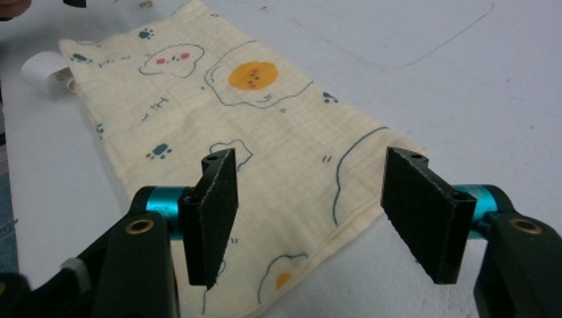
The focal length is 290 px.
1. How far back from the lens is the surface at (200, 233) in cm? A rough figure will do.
About 7cm
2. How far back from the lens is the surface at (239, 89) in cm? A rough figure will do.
About 22cm
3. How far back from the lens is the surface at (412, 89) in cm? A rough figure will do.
About 20cm
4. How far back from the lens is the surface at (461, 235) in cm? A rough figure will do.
About 7cm
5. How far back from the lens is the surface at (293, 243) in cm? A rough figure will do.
About 15cm
